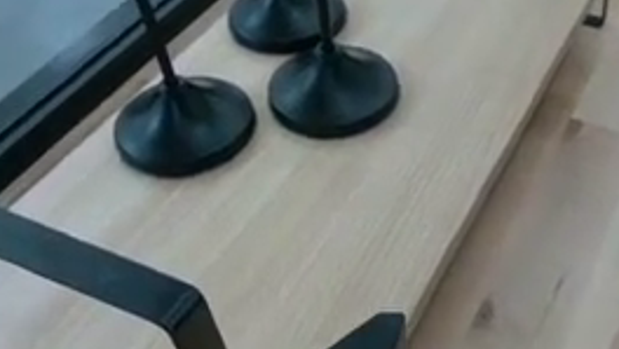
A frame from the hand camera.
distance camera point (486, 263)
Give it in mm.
398

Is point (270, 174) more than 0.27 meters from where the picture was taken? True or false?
True.

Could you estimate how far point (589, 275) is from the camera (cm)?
38.5

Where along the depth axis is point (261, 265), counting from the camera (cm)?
35.2

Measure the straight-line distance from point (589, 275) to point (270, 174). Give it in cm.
17.5

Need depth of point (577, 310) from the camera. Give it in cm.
36.9

